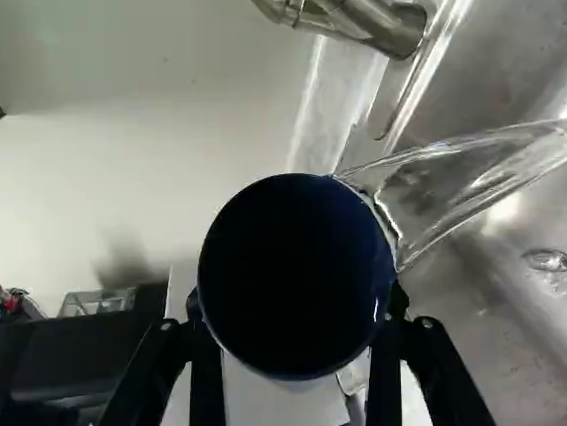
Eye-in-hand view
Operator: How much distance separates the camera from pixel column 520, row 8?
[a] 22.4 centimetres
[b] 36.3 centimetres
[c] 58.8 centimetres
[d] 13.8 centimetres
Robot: [a]
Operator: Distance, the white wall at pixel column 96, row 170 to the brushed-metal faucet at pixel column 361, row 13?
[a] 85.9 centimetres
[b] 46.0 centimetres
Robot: [b]
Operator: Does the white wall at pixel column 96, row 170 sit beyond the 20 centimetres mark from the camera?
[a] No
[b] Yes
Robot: [b]
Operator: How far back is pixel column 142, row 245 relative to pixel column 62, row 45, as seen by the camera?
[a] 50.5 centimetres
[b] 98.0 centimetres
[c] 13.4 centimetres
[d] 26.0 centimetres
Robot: [d]
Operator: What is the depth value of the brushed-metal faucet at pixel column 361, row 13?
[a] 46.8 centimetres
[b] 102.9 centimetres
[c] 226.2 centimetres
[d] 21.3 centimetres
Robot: [d]
